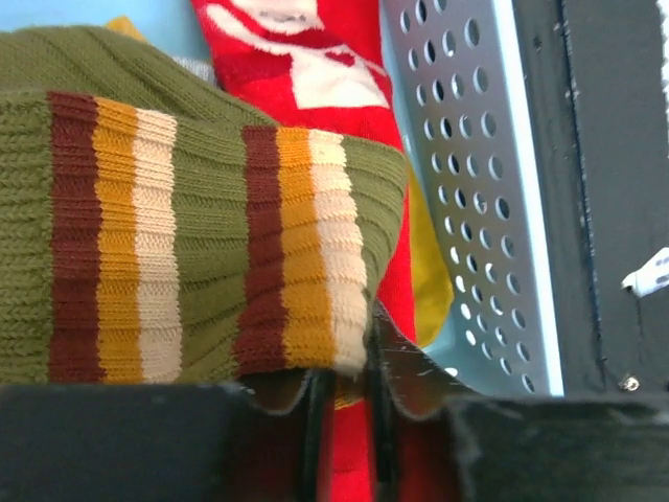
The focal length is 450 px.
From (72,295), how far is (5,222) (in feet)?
0.08

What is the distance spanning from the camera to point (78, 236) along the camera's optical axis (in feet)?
0.42

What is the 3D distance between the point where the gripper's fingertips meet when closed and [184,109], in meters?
0.09

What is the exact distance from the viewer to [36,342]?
0.12 metres

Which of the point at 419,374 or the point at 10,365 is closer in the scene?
the point at 419,374

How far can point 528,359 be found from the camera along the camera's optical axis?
0.17 meters

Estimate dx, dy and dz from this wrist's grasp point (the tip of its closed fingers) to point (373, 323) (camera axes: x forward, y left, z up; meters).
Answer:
(-0.034, -0.005, 0.001)

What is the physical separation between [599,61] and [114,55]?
21.7 cm

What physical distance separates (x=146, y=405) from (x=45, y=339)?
0.11 m

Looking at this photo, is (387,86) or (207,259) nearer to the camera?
(207,259)

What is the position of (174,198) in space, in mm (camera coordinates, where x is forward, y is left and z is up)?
(135, 47, 16)

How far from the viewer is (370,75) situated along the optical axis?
0.18 meters

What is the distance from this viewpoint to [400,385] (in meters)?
0.08

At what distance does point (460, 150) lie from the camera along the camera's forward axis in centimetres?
17.5

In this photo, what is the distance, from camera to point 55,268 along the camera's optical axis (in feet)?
0.41

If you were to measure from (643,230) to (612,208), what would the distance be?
0.087ft

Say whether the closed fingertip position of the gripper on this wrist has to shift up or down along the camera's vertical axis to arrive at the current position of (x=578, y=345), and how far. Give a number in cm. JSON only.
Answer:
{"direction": "down", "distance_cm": 3.6}

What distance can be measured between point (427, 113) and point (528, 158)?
0.202 ft

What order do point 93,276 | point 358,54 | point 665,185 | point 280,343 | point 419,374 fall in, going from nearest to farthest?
point 419,374, point 280,343, point 93,276, point 358,54, point 665,185

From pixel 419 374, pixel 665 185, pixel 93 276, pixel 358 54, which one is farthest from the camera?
pixel 665 185

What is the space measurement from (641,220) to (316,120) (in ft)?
0.64

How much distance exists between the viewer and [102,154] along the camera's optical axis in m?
0.13

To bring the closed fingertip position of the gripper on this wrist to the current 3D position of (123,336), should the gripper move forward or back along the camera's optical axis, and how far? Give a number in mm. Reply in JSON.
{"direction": "back", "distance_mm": 18}

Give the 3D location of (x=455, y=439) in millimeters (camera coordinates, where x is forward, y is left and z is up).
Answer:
(32, -9, -13)

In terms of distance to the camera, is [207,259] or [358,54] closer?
[207,259]

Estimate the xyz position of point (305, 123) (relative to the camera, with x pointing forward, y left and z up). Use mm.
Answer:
(165, 10, 46)

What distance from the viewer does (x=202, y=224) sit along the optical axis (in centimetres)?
13.6
